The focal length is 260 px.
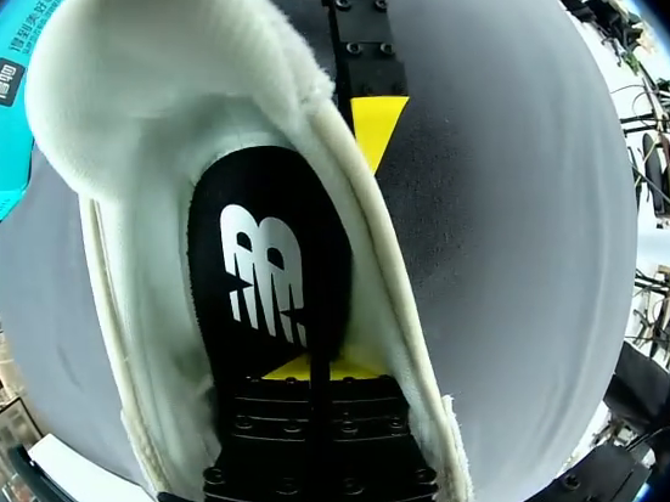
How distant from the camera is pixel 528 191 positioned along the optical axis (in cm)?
12.7

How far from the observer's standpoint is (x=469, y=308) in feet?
0.43

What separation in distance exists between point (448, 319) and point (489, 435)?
0.14 metres

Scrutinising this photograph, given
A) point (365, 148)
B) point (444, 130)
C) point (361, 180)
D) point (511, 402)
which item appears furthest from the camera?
point (511, 402)

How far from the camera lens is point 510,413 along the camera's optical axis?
146 millimetres

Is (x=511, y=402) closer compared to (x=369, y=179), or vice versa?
(x=369, y=179)

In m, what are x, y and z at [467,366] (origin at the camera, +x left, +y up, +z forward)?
(-0.086, -0.073, 0.137)

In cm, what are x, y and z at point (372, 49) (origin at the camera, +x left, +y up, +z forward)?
(-1.4, 6.9, 6.7)

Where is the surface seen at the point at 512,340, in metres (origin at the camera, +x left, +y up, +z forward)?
(-0.122, -0.060, 0.137)

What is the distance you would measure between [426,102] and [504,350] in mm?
163

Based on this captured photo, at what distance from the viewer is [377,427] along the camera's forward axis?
0.206 feet

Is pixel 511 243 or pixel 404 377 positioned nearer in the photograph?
pixel 404 377

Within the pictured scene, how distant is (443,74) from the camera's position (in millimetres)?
118

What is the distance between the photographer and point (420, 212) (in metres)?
0.13

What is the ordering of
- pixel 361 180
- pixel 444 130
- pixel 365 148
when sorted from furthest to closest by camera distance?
pixel 444 130
pixel 365 148
pixel 361 180

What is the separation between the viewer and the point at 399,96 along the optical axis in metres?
0.07

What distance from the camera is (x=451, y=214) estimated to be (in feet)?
0.41

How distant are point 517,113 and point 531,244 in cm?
8.8

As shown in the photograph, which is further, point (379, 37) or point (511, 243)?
point (511, 243)

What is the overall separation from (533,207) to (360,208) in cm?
13.8

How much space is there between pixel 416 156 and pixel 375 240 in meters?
0.08

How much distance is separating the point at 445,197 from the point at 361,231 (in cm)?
8.1

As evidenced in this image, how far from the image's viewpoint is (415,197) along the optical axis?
125mm
